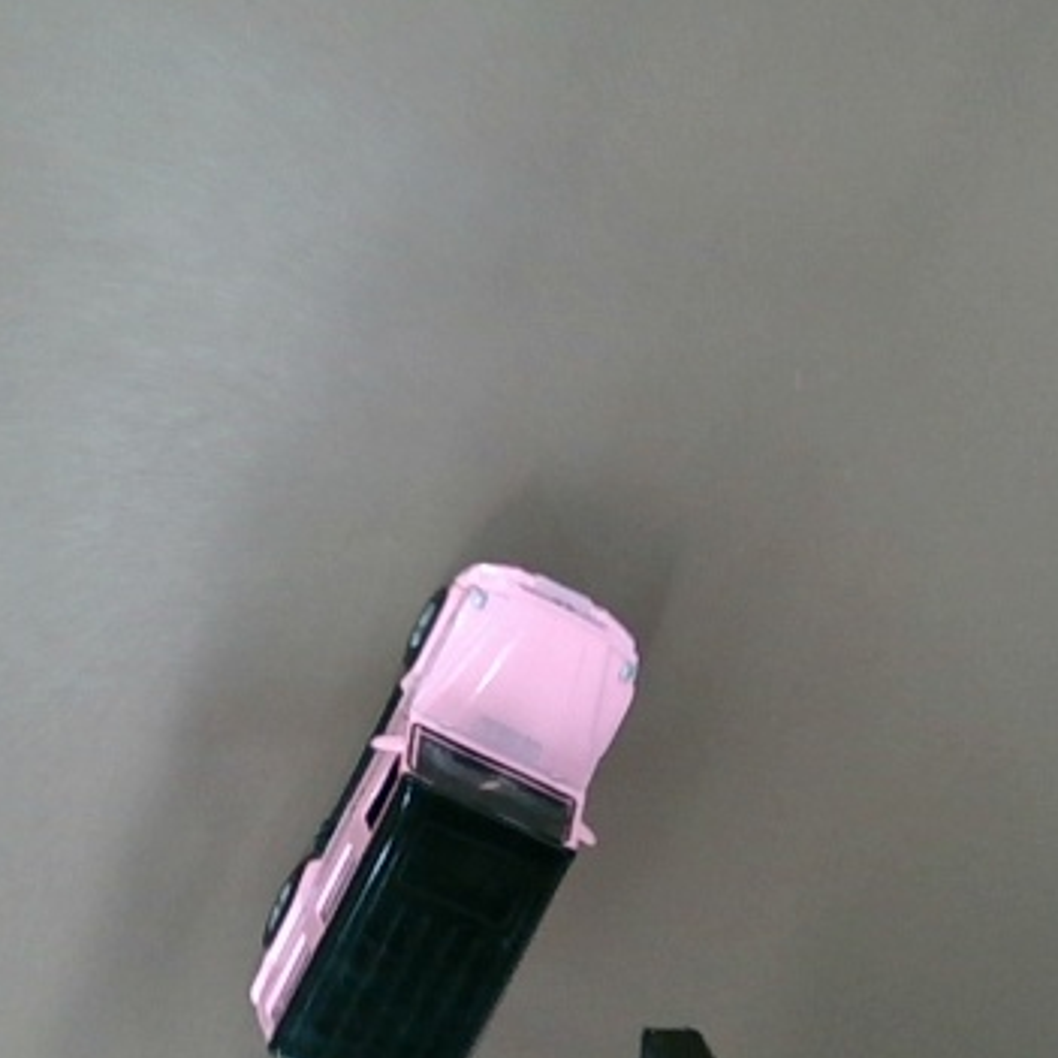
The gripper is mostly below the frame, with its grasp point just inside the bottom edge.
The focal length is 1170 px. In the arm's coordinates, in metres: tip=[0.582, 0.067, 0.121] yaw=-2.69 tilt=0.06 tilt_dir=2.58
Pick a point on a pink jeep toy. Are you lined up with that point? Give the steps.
Pink jeep toy: at (411, 908)
Where the gripper would land: (315, 783)
Gap right in the image ≈ 0.022 m
Gap up in the image ≈ -0.014 m
Image right, in the arm's axes = (cos(yaw), sin(yaw)) = (cos(-2.69), sin(-2.69)) = (-0.900, -0.436)
Image up, in the arm's axes = (-sin(yaw), cos(yaw)) = (0.436, -0.900)
Move = gap right × image right + gap up × image up = 0.022 × (-0.900, -0.436) + (-0.014) × (0.436, -0.900) = (-0.026, 0.003) m
Goal = tip + move = (0.582, 0.067) + (-0.026, 0.003) = (0.556, 0.070) m
Length of the move = √((-0.026)² + 0.003²) = 0.026 m
Lined up (within 0.02 m)? 0.026 ≥ 0.02, so no
